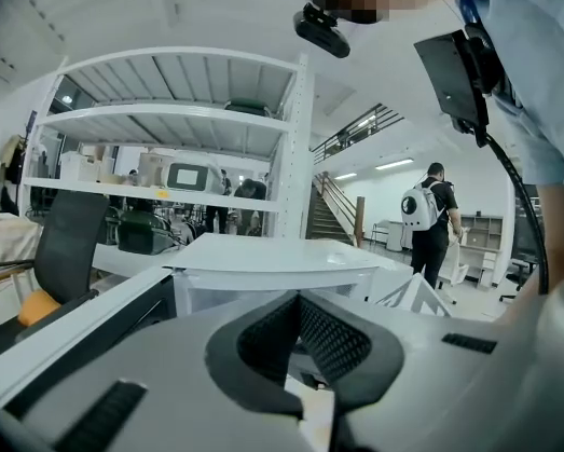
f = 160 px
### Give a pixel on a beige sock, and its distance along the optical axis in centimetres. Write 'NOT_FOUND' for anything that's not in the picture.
NOT_FOUND

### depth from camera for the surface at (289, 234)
126 centimeters.

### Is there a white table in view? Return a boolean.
True

